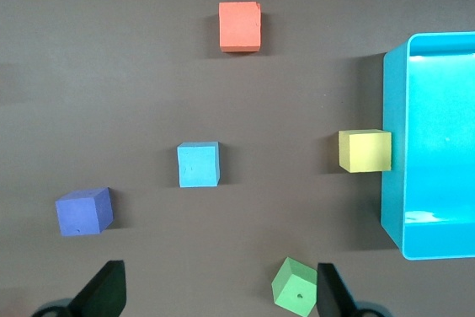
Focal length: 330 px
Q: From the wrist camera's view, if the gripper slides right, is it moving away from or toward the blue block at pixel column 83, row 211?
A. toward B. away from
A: B.
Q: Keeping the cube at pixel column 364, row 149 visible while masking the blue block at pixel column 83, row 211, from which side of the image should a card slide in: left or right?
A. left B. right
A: A.
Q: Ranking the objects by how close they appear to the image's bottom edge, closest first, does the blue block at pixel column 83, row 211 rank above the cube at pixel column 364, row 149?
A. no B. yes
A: B.
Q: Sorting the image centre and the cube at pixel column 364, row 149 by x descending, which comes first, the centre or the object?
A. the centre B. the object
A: B.
